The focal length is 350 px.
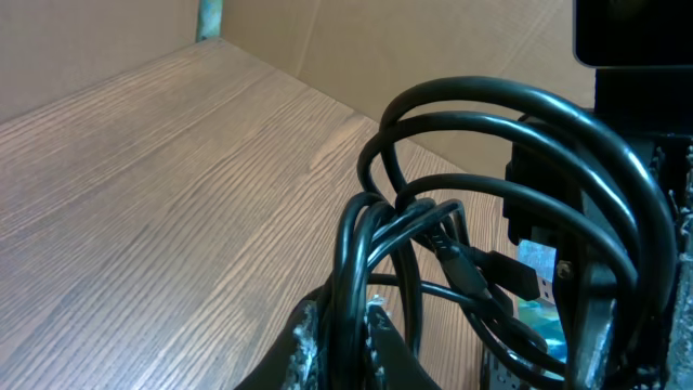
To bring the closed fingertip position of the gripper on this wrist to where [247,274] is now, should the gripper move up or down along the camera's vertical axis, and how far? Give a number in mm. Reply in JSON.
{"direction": "down", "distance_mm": 69}

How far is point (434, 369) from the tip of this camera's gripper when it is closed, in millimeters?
432

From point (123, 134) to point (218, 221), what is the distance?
0.213 m

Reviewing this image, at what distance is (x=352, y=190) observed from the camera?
0.638m

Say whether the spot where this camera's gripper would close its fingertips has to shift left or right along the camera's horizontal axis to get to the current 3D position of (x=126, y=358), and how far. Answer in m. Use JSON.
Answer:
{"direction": "left", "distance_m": 0.224}

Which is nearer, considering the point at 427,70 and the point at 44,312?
the point at 44,312

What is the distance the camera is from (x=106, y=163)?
497mm

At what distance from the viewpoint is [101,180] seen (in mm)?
476

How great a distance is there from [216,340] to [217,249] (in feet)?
0.395

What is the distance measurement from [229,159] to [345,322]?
541mm

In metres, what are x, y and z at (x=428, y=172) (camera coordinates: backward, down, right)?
(-0.756, -0.049, 0.173)

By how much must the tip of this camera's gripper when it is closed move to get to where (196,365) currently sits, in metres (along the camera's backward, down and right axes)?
(-0.275, 0.146, -0.159)

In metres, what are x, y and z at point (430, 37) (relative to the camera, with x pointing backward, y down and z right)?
(-0.674, -0.305, 0.159)

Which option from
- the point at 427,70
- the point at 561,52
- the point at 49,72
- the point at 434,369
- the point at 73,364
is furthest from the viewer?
the point at 427,70

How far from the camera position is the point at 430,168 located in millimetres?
768

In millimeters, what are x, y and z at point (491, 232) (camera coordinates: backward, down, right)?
(-694, 72, 283)

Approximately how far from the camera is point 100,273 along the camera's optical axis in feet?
1.305

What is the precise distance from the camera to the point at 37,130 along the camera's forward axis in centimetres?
49.2

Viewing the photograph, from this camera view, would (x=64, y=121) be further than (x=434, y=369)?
Yes

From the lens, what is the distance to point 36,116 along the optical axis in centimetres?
50.6

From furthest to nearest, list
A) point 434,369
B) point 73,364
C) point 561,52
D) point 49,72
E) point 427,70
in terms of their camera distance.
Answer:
1. point 427,70
2. point 561,52
3. point 49,72
4. point 434,369
5. point 73,364

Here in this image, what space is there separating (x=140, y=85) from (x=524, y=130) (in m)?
0.702

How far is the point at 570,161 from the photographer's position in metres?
0.089

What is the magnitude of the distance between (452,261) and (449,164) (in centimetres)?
69.7

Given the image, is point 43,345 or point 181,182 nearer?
point 43,345

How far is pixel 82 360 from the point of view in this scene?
34.0 cm
